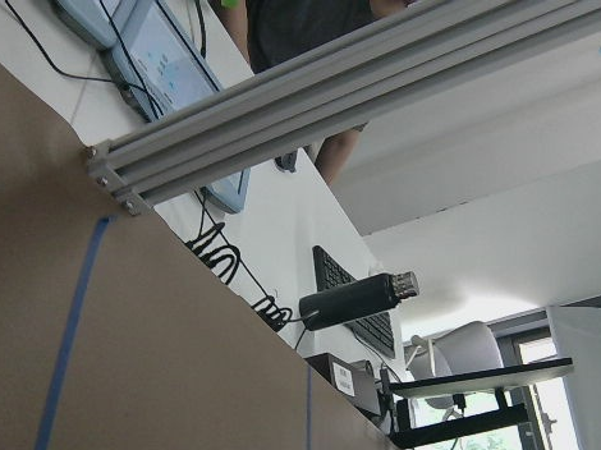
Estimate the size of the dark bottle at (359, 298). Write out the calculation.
Physical span ~ 21.0 cm
Endpoints: (300, 315), (416, 283)
Apparent span = sqrt((416 - 300)**2 + (315 - 283)**2) = 120 px
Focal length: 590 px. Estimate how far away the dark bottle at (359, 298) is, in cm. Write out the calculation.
Distance = focal length * physical span / apparent span = 590 * 21.0 / 120 = 103.2 cm
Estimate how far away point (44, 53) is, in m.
0.68
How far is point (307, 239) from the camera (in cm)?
119.9
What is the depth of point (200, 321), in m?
0.62
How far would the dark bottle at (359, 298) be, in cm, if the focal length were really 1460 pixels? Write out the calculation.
Distance = focal length * physical span / apparent span = 1460 * 21.0 / 120 = 255.5 cm
